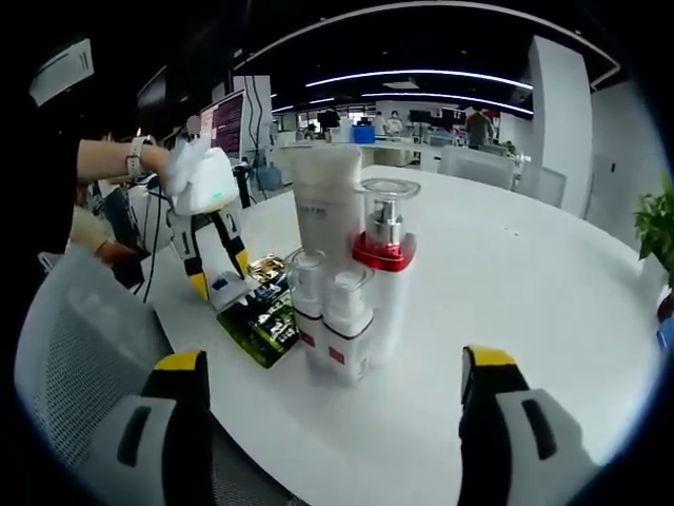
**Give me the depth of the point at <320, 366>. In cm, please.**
The point at <320, 366> sits about 18.7 centimetres away.

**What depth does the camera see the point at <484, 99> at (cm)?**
The camera is 324.9 centimetres from the point at <484, 99>.

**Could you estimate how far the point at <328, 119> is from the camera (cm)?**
Approximately 316.3 centimetres.

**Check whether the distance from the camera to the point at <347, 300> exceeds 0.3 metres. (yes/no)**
No

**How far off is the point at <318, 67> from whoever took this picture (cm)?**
It's 351.7 centimetres away.

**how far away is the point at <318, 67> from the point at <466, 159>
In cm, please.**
My estimate is 438.2 centimetres.

